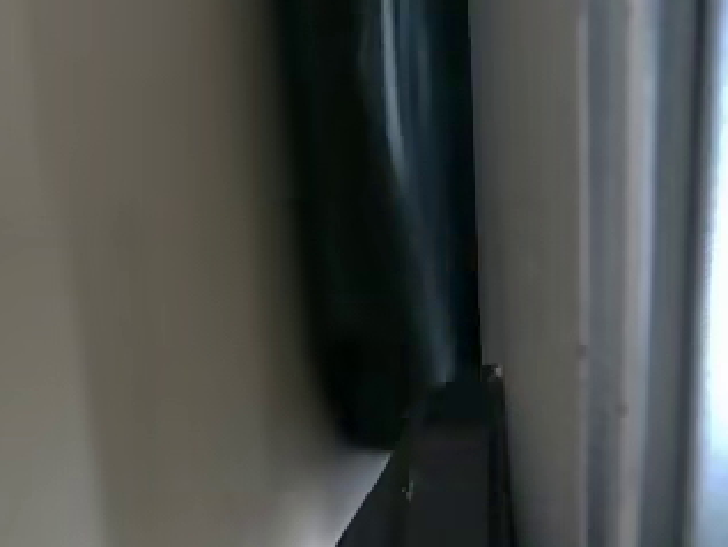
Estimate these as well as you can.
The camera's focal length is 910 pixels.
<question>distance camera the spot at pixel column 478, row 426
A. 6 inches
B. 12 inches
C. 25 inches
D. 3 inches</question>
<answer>D</answer>
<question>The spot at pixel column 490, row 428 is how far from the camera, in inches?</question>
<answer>3 inches</answer>
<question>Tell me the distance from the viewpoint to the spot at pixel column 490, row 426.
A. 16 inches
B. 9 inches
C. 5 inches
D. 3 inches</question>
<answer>D</answer>
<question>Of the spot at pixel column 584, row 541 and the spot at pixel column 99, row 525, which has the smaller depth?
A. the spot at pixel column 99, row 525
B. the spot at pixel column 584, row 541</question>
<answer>B</answer>
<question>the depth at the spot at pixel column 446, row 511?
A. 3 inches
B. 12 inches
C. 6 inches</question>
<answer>A</answer>
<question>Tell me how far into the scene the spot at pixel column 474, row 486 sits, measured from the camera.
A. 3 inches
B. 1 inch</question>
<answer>A</answer>
